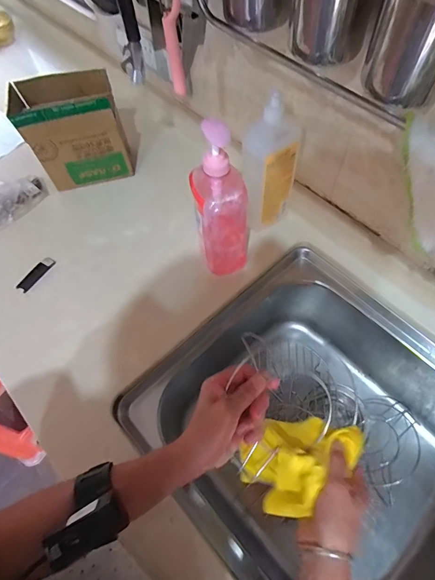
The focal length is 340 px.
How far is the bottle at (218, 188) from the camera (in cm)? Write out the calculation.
Endpoints: (203, 119), (236, 271)
Real span ~ 23.4 cm
Span in pixels = sqrt((236 - 203)**2 + (271 - 119)**2) = 156 px
Depth = focal length * real span / span in pixels = 340 * 23.4 / 156 = 51.0 cm
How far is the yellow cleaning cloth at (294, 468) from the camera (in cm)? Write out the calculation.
Endpoints: (238, 454), (362, 454)
Real span ~ 15.2 cm
Span in pixels = 362 - 238 = 124 px
Depth = focal length * real span / span in pixels = 340 * 15.2 / 124 = 41.7 cm
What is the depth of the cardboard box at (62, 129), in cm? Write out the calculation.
Endpoints: (51, 73), (83, 186)
Real span ~ 22.9 cm
Span in pixels = sqrt((83 - 51)**2 + (186 - 73)**2) = 117 px
Depth = focal length * real span / span in pixels = 340 * 22.9 / 117 = 66.5 cm
